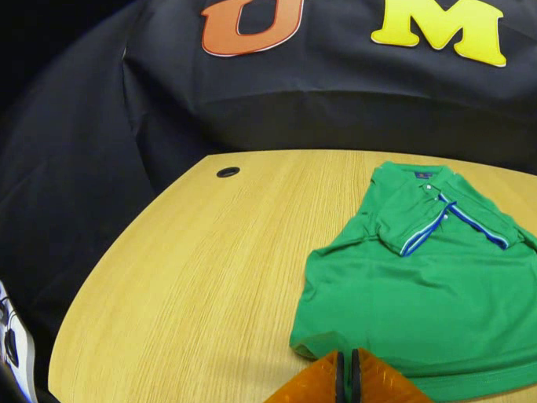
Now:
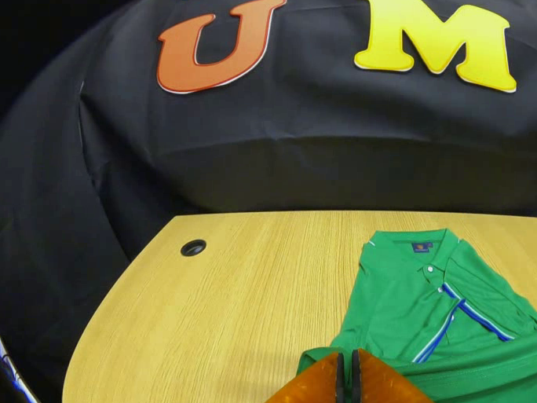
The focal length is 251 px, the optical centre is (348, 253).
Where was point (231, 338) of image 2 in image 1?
[264, 223]
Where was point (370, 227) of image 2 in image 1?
[381, 160]
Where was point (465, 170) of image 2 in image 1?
[461, 124]
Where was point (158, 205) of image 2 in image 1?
[193, 146]
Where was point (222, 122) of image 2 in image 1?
[260, 78]
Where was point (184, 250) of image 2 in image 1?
[219, 174]
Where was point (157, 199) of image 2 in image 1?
[192, 141]
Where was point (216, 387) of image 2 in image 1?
[247, 256]
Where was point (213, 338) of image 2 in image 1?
[248, 224]
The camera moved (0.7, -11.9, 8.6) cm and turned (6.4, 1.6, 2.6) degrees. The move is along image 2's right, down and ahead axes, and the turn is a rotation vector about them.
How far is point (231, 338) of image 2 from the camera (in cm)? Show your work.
Same point in image 1: (264, 223)
Lens distortion: too large to triangulate
Depth ≈ 25.8 cm
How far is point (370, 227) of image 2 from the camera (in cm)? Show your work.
Same point in image 1: (381, 160)
Lens distortion: too large to triangulate
Depth ≈ 48.3 cm
